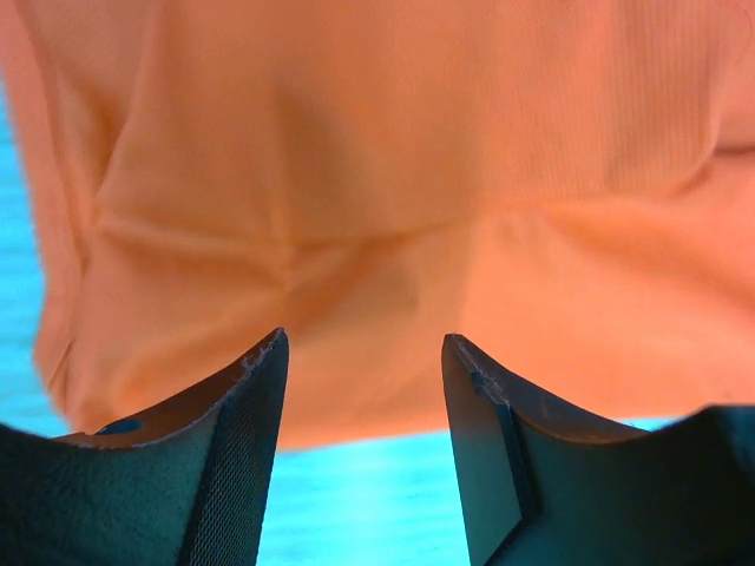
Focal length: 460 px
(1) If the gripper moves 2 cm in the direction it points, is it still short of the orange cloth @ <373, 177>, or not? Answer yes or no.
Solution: yes
